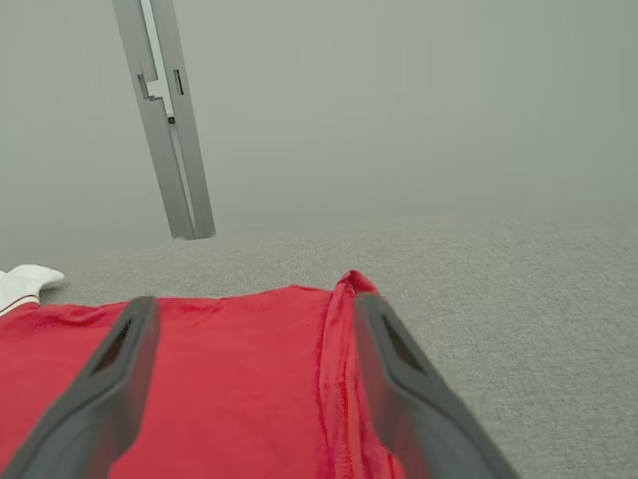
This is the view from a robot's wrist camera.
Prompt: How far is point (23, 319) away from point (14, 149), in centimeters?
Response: Roughly 52.1 cm.

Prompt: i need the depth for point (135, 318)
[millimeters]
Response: Roughly 96 mm.

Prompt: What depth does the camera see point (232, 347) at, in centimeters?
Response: Around 30.6 cm.

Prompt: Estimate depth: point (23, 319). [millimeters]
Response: The camera is 333 mm from point (23, 319).

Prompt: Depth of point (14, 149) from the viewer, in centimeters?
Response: Close to 72.8 cm.

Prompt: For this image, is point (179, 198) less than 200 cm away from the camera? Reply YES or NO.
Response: YES.

